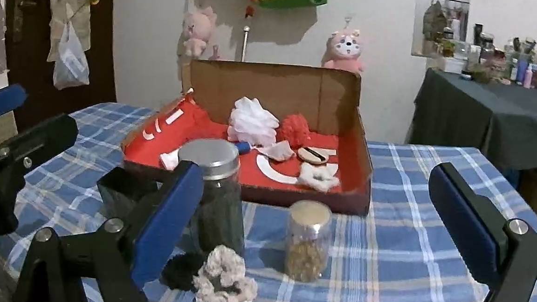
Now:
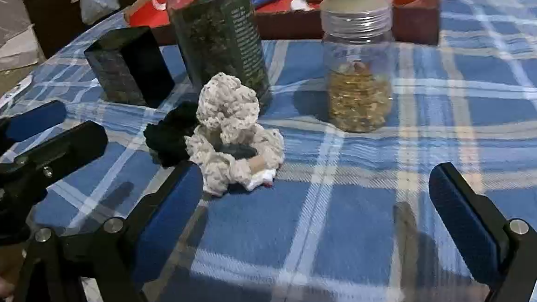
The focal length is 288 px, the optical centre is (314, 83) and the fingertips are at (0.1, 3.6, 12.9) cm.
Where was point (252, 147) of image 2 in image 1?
[238, 287]
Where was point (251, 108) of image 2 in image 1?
[241, 268]
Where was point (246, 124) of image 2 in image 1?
[238, 277]
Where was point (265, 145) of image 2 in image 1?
[246, 287]
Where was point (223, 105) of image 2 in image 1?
[224, 265]
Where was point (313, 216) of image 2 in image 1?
out of view
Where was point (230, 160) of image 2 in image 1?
[227, 296]
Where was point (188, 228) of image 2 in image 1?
out of view
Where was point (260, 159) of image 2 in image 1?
[243, 295]
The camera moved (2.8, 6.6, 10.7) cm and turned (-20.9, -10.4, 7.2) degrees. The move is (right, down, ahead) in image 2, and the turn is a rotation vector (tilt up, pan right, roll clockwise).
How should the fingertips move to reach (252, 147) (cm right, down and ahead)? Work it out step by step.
Same point in image 1: (238, 287)
Lens distortion: too large to triangulate
Depth by eye: about 16.1 cm
Right of the camera = (x - centre x) * depth / focal length = (252 - 314) * 16.1 / 288 = -3.5 cm
Down from the camera = (y - centre y) * depth / focal length = (147 - 83) * 16.1 / 288 = 3.6 cm
Offset = (right, down, depth) - fingertips = (-3.5, 3.6, 16.1) - (0.1, 3.6, 12.9) = (-3.6, 0.0, 3.2) cm
If I closed now, would that point be between the fingertips? no
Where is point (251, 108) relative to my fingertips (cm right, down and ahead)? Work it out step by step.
Same point in image 1: (241, 268)
Lens distortion: too large to triangulate
Depth by eye: about 15.0 cm
Right of the camera = (x - centre x) * depth / focal length = (251 - 314) * 15.0 / 288 = -3.3 cm
Down from the camera = (y - centre y) * depth / focal length = (108 - 83) * 15.0 / 288 = 1.3 cm
Offset = (right, down, depth) - fingertips = (-3.3, 1.3, 15.0) - (0.1, 3.6, 12.9) = (-3.4, -2.3, 2.1) cm
If I closed now, would that point be between the fingertips? no
